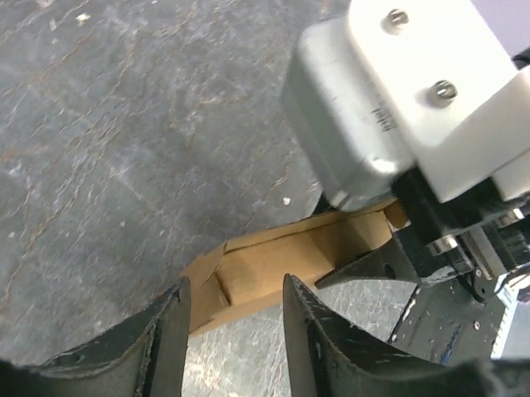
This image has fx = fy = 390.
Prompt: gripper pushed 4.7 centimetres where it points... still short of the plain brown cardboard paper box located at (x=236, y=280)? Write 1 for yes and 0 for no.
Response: 0

